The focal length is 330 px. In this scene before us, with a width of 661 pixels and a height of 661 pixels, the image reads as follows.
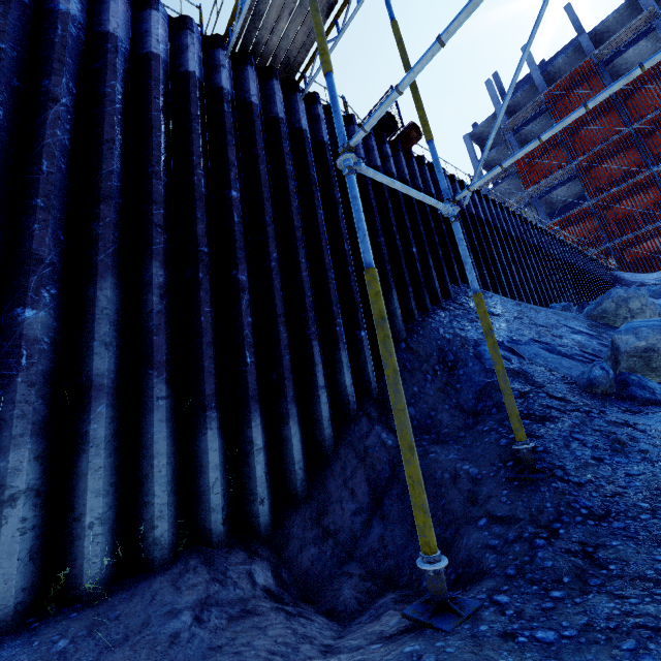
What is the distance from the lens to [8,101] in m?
3.42

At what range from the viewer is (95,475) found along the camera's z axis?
2.82 metres

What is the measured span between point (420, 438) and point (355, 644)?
2645mm

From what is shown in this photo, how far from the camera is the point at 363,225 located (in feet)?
8.20

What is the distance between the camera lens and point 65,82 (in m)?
3.78

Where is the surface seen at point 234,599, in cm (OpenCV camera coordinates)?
(-73, 206, 254)

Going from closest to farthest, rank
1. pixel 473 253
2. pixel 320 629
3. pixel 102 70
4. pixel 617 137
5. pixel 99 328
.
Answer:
pixel 320 629
pixel 99 328
pixel 102 70
pixel 473 253
pixel 617 137

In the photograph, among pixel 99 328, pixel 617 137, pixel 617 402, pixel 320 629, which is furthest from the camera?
pixel 617 137

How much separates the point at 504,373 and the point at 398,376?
1.48m

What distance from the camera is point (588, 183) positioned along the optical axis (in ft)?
95.9

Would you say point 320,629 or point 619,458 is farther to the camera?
point 619,458

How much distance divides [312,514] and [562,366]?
158 inches

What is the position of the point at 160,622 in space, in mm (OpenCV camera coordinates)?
(-1141, 1959, 2219)

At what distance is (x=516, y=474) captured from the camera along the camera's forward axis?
9.51ft

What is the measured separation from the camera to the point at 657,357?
13.4ft

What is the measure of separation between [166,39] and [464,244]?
545 cm

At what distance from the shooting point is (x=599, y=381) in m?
3.99

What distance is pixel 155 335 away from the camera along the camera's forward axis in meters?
3.46

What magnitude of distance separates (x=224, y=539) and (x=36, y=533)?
150 centimetres

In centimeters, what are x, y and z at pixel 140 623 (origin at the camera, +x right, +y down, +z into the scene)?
(-128, 197, 222)

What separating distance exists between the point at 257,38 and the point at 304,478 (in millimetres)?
7151

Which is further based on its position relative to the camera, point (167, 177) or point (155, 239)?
point (167, 177)

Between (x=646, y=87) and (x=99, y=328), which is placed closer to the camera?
(x=99, y=328)
